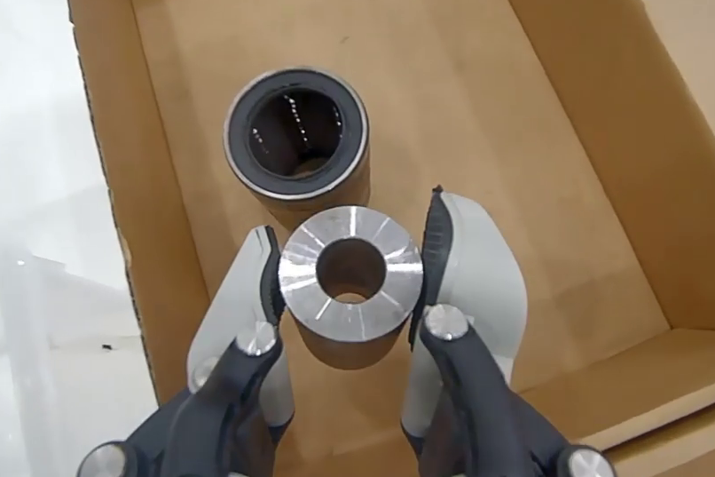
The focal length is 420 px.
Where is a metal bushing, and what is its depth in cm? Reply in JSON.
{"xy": [295, 130], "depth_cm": 17.5}
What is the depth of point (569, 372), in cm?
18.7
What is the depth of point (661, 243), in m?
0.18
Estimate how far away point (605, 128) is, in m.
0.19
